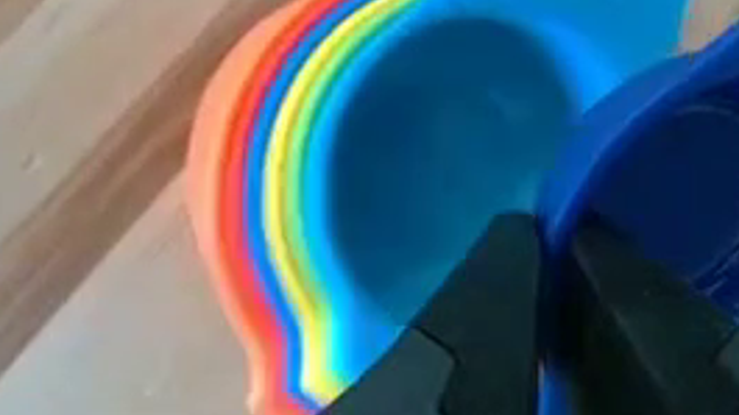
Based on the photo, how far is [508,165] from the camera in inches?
6.21

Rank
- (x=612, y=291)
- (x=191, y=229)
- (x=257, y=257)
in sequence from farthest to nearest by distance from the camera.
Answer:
(x=191, y=229)
(x=257, y=257)
(x=612, y=291)

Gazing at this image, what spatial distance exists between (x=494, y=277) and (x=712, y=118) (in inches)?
1.70

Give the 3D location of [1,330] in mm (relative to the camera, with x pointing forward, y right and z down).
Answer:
(197, -74, 24)

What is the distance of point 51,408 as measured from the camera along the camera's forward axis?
20.3 centimetres

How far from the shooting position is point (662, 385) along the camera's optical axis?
0.066 metres

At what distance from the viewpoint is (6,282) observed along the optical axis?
0.643 ft

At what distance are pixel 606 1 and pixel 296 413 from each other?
9.0 centimetres

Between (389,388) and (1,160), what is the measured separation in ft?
0.487

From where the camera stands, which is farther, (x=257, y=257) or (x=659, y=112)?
(x=257, y=257)

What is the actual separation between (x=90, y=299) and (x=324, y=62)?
8.6cm

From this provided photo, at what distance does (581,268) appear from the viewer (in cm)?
8.9

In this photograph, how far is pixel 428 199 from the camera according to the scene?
0.153 metres

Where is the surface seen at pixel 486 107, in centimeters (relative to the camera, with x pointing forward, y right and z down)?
(15.4, 2.0, -1.7)

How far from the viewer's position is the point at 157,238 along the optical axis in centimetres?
20.5

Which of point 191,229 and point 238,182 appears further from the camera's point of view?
point 191,229

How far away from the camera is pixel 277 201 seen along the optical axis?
147 mm

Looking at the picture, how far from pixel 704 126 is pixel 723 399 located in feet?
0.183

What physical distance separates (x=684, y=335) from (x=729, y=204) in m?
0.049

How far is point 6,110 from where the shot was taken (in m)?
0.191

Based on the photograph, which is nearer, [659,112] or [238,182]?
[659,112]

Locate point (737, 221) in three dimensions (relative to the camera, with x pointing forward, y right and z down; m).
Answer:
(0.116, 0.049, 0.002)

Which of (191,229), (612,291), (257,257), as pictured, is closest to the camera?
(612,291)
